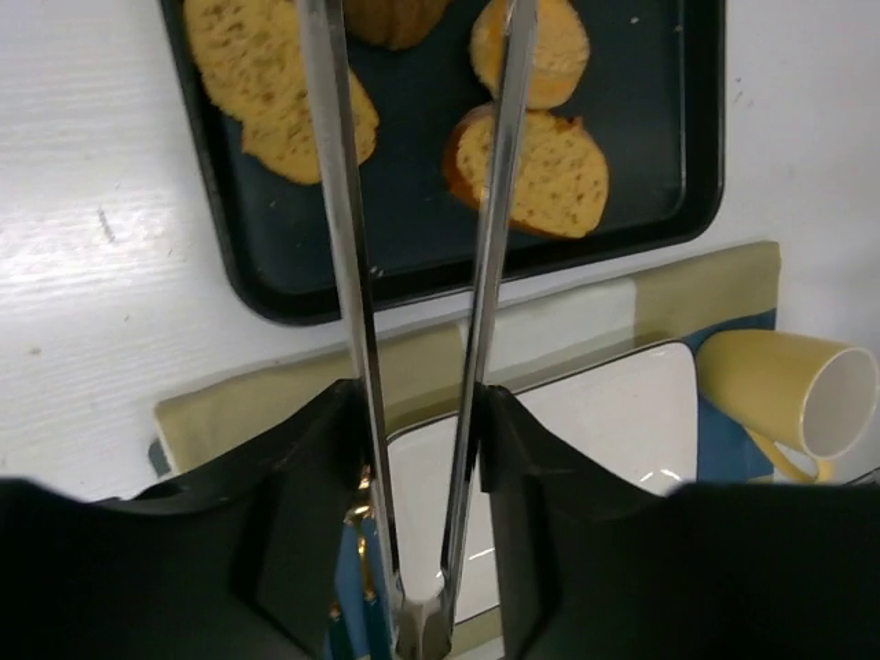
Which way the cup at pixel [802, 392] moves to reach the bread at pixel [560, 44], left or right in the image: left.
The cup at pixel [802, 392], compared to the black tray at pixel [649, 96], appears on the right side in the image.
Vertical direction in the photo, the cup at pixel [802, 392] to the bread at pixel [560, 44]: up.
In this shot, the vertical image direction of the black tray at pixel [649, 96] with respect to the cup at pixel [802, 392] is up.
